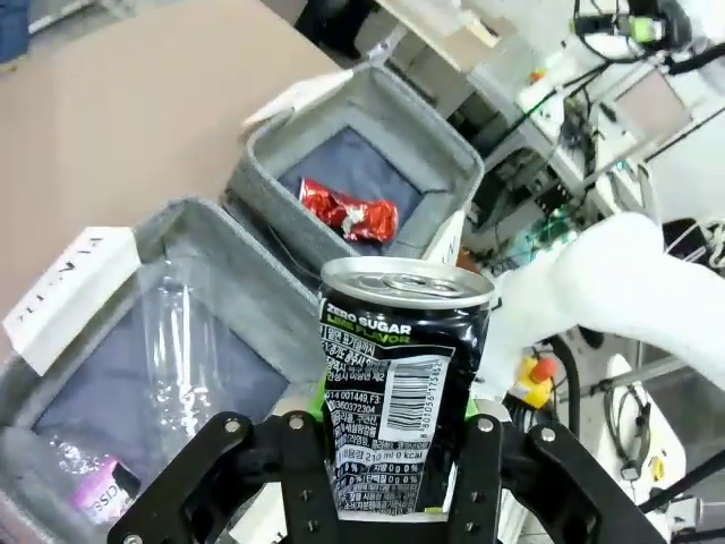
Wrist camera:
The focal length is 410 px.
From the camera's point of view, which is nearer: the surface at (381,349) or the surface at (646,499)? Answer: It looks like the surface at (381,349) is nearer.
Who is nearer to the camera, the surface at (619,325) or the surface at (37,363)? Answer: The surface at (37,363) is closest.
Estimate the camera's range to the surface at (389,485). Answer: Its depth is about 11.4 centimeters.
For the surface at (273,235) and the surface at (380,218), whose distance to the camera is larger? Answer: Probably the surface at (380,218).
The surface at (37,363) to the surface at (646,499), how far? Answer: About 111.1 centimeters apart.
